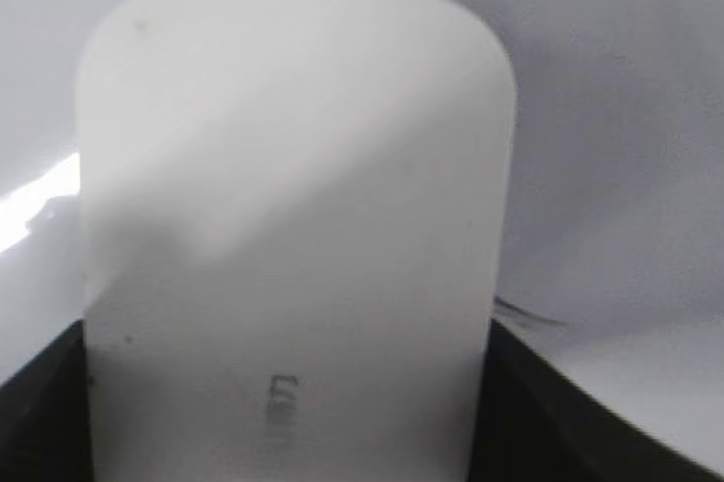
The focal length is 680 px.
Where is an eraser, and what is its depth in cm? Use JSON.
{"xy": [289, 256], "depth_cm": 10.2}
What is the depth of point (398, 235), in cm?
10.1
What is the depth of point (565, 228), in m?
0.138
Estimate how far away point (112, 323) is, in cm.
10.5
